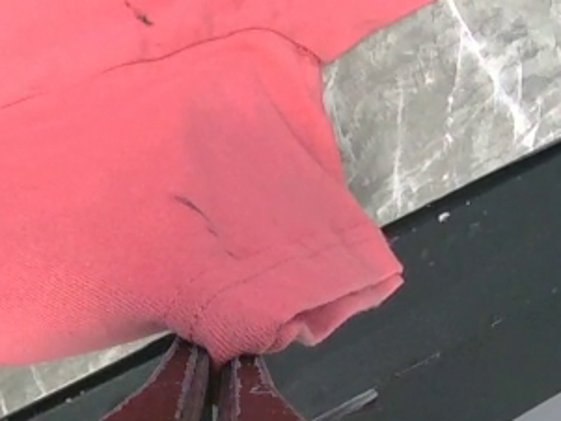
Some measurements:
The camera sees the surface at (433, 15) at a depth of 321 millimetres.
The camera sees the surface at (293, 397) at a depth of 326 millimetres.
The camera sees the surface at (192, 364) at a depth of 118 millimetres.
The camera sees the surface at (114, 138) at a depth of 266 millimetres.
